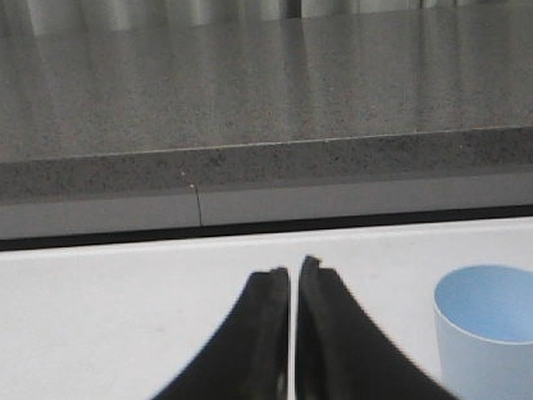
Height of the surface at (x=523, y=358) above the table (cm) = 6.9
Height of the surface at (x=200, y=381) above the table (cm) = 25.2
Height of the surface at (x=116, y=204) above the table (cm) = 3.7
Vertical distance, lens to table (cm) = 30.6
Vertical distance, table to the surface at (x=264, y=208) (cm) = 2.4
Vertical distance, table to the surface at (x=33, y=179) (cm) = 7.3
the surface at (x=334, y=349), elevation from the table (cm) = 24.9
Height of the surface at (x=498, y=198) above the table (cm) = 1.7
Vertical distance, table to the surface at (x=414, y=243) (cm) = 0.0
